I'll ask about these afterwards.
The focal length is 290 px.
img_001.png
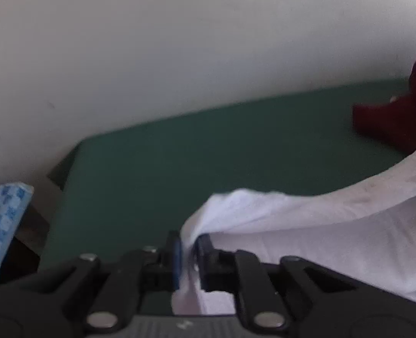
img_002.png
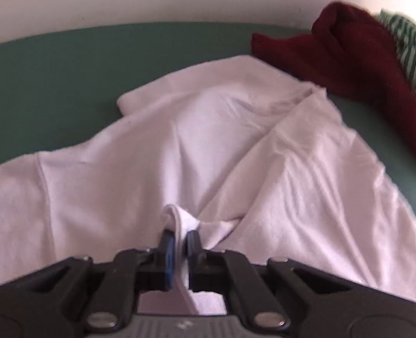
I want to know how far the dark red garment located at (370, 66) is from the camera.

Looks like 31.4 cm.

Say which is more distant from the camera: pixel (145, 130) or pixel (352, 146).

I'd go with pixel (352, 146).

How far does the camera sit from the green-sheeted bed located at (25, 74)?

It's roughly 26.5 cm from the lens.

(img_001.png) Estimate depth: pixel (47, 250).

Pixel (47, 250) sits about 30.1 cm away.

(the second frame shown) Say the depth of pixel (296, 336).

5.7 cm, roughly.

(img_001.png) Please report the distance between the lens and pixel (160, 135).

About 41.1 cm.

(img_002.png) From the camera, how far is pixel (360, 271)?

Approximately 17.6 cm.

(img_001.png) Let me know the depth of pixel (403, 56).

It's roughly 40.3 cm from the lens.

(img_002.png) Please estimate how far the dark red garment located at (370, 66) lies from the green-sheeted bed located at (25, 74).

~43.0 cm

